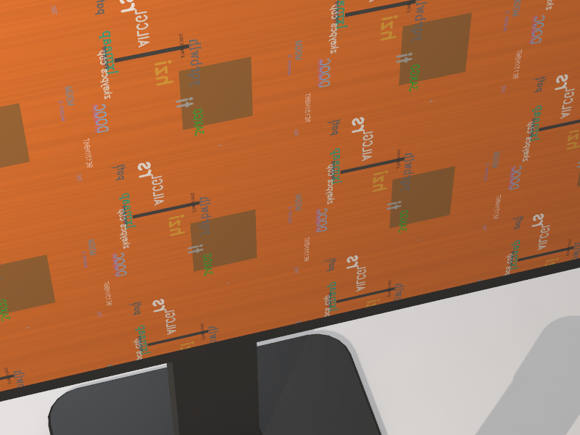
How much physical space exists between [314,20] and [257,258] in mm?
183

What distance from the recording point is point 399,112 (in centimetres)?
91.1

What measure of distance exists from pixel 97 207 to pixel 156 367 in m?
0.313

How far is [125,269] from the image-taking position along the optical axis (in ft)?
3.104

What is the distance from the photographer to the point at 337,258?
39.12 inches

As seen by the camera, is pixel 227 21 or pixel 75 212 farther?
pixel 75 212

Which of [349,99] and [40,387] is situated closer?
[349,99]

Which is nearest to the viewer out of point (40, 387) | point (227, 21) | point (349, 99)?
point (227, 21)

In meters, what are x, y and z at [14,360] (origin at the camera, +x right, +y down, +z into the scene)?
(-0.163, 0.085, 0.980)

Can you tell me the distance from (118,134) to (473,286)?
0.295 m

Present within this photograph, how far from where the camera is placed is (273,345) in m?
1.192

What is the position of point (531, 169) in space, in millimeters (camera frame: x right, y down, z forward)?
(143, -29, 982)

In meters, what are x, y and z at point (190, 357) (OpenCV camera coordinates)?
(-0.062, 0.086, 1.027)

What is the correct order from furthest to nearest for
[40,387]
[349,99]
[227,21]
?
[40,387], [349,99], [227,21]

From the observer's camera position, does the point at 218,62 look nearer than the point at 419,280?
Yes

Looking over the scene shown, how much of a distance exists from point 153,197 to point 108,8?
0.143 m

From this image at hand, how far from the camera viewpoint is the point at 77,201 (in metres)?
0.892

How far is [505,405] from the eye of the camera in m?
1.170

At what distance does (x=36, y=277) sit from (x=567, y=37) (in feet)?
1.058

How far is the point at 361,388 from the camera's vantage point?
1.167 meters

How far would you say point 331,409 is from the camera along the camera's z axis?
115.6cm

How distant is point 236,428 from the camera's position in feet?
3.674

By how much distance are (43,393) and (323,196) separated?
0.332 metres
